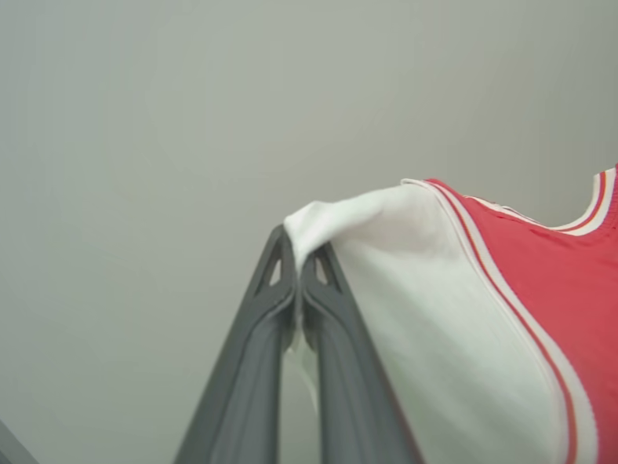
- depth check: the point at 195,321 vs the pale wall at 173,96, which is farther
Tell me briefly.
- Probably the point at 195,321.
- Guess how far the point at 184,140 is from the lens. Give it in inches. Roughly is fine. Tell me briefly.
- 19 in or so.
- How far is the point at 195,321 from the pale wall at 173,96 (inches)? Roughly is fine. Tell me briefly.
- Looks like 12 in.
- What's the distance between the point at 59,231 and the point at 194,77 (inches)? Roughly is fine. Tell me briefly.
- Best guess: 10 in.
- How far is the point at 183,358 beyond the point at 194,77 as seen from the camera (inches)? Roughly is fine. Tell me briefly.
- Just about 4 in.
